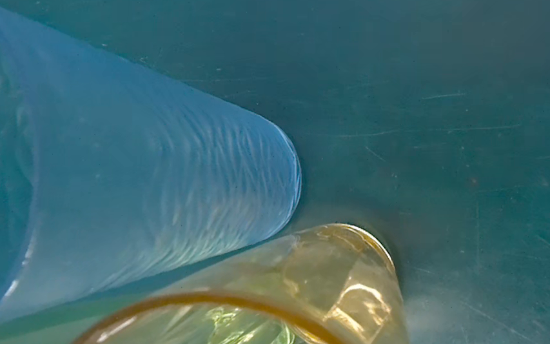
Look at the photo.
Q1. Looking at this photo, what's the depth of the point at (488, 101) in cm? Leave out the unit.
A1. 18.9

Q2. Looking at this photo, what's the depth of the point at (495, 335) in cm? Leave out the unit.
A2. 18.3

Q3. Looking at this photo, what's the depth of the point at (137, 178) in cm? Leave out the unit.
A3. 14.3

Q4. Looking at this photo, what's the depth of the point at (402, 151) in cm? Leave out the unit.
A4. 21.1

